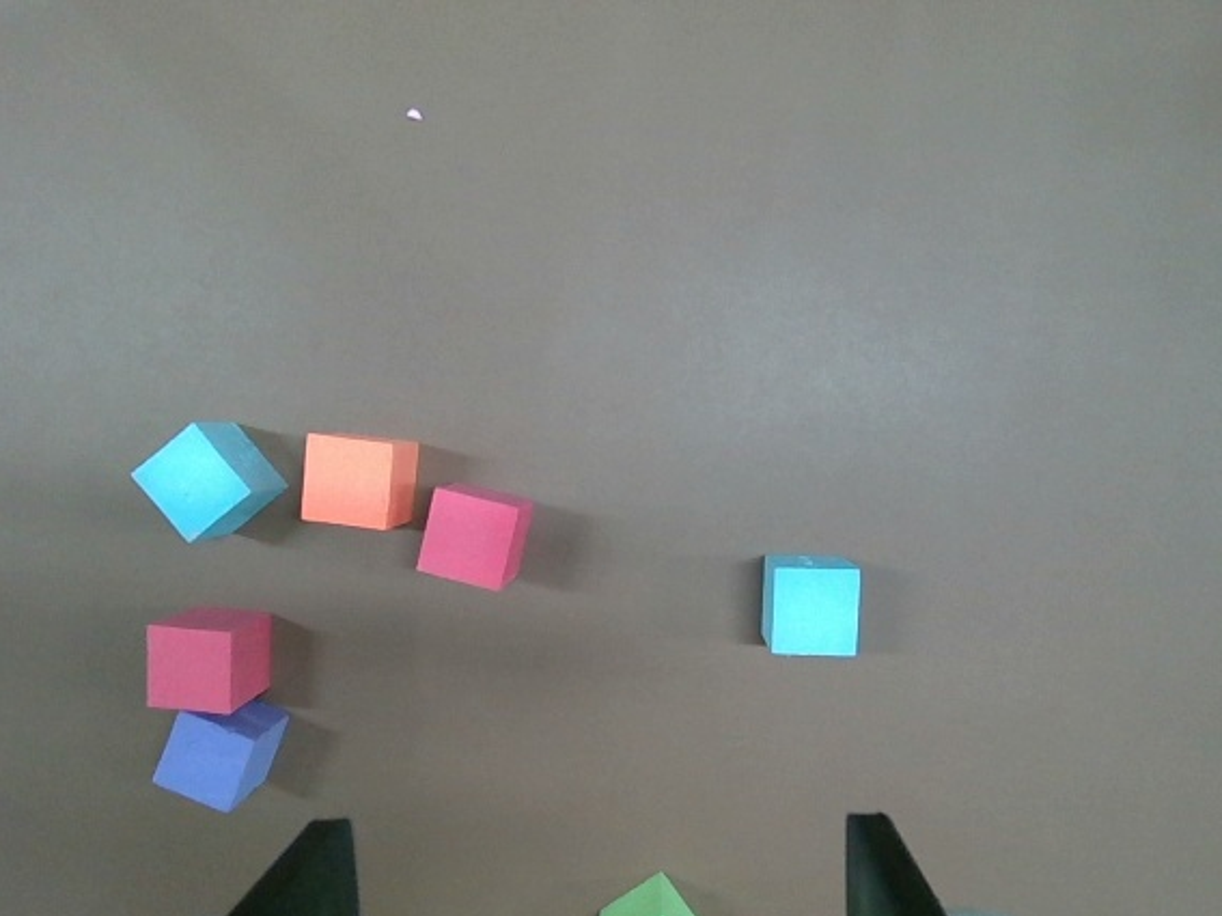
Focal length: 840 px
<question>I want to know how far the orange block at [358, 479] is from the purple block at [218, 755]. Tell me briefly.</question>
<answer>My estimate is 226 millimetres.</answer>
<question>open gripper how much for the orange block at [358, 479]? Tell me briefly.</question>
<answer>I'd estimate 73 millimetres.</answer>
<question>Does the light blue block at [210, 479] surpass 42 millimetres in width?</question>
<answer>yes</answer>
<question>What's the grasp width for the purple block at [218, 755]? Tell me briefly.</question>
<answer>I'd say 73 millimetres.</answer>
